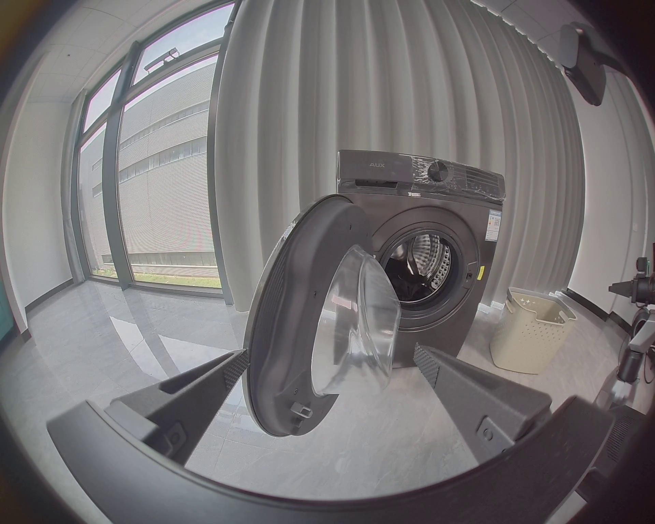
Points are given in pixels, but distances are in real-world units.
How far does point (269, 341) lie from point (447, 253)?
2.187 ft

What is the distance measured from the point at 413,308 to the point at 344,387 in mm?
493

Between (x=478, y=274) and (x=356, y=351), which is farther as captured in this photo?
(x=478, y=274)

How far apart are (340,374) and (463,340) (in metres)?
0.737

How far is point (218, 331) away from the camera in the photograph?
0.909 m

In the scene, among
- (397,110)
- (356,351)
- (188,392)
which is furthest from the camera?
(397,110)

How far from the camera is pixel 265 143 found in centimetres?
76.3

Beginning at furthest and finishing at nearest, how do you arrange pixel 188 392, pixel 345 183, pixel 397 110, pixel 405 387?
pixel 397 110, pixel 405 387, pixel 345 183, pixel 188 392

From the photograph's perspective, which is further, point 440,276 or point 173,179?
point 173,179

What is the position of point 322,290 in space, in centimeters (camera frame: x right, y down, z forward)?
(-0.4, 3.3, 20.1)

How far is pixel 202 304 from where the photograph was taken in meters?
1.166

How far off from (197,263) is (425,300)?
5.319ft

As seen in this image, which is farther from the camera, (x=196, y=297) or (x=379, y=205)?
(x=196, y=297)

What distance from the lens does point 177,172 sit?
3.314ft

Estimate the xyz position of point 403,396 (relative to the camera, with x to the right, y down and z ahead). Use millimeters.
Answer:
(305, 531, 559)

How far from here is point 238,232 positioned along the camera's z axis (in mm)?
937

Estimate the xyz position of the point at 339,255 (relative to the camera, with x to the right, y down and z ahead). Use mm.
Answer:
(19, -10, 239)

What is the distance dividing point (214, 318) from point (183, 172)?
1.087 meters

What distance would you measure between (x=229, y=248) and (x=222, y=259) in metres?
0.155

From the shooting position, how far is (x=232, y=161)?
2.641 ft

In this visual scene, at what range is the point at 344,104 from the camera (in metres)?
0.705

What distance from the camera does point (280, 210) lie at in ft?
3.003

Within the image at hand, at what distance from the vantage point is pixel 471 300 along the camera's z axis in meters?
0.557
